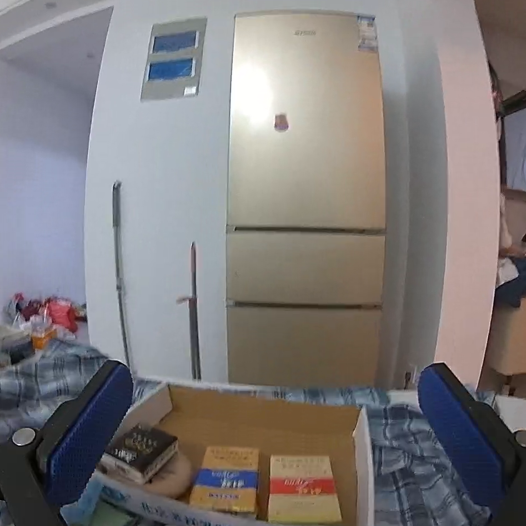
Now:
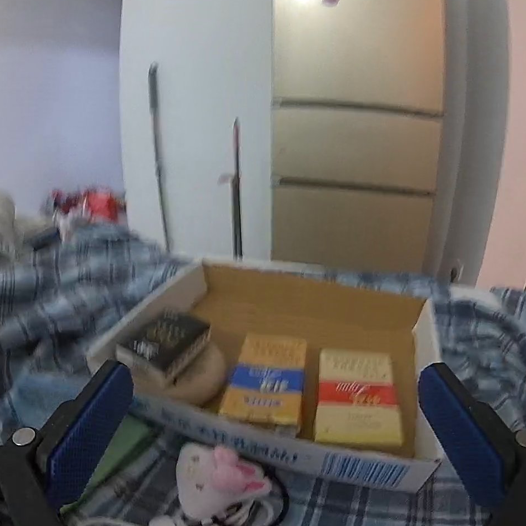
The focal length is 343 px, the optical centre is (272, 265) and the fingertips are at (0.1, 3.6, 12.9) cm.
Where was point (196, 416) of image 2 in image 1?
[170, 506]
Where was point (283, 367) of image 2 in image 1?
[240, 469]
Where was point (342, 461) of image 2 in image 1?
out of view
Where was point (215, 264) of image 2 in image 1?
[178, 386]
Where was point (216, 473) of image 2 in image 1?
out of view
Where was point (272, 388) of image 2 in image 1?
[231, 486]
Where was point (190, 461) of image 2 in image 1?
out of view
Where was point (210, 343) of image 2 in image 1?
[178, 452]
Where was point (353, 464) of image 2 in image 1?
out of view
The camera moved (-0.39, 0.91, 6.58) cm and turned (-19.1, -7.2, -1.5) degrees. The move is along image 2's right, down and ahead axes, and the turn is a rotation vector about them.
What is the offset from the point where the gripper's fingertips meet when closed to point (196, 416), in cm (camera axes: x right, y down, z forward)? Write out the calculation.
In image 1: (170, 506)
Lens distortion: too large to triangulate
Depth ≈ 18.8 cm
Right of the camera ≈ -4.6 cm
Down from the camera ≈ 9.1 cm
From the fingertips = (right, down, depth) − fingertips = (-4.6, 9.1, 18.8) − (0.1, 3.6, 12.9) = (-4.7, 5.5, 5.9) cm
Is that point where the fingertips would close? no
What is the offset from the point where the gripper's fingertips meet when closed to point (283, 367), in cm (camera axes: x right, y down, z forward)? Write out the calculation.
In image 1: (240, 469)
Lens distortion: too large to triangulate
Depth ≈ 24.9 cm
Right of the camera ≈ 0.8 cm
Down from the camera ≈ 7.6 cm
From the fingertips = (right, down, depth) − fingertips = (0.8, 7.6, 24.9) − (0.1, 3.6, 12.9) = (0.7, 4.0, 12.0) cm
Is that point where the fingertips would close? no
